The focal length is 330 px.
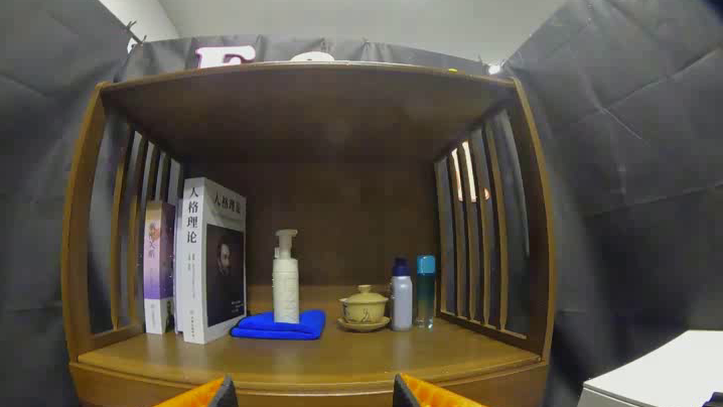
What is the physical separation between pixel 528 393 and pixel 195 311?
466mm

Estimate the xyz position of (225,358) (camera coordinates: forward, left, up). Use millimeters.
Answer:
(342, 166, -220)

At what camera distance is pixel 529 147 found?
15.41 inches

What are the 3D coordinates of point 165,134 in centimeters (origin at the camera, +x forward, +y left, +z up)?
(49.0, 33.1, 14.9)

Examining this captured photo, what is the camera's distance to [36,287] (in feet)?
1.856

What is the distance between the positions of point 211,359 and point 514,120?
55.0 cm

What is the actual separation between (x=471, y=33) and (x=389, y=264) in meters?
1.877

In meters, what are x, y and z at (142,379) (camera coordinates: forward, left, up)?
(0.235, 0.220, -0.203)

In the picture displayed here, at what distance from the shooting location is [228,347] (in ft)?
1.320

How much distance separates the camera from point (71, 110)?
0.733 metres

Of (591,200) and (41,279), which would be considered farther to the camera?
(591,200)

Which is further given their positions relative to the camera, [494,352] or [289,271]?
[289,271]

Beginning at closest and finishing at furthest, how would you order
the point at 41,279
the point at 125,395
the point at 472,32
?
the point at 125,395, the point at 41,279, the point at 472,32

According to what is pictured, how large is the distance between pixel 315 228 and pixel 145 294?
402 millimetres

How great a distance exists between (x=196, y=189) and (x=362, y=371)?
386 mm

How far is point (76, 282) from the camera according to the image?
0.275 m

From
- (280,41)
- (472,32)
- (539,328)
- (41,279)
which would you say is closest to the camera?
(539,328)

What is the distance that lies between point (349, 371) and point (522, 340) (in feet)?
0.745

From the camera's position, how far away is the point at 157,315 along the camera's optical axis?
1.394ft

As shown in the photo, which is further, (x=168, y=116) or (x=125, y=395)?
(x=168, y=116)

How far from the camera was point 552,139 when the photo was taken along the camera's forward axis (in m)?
1.127

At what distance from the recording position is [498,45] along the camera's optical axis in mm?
1801

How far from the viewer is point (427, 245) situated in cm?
76.5
